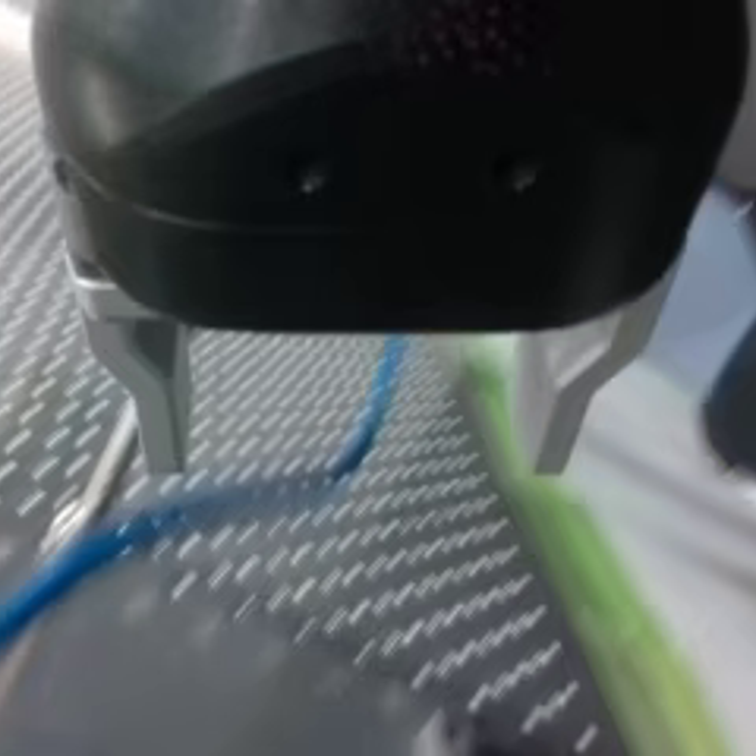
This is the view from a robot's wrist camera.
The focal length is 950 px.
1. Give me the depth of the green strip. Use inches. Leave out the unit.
13.7
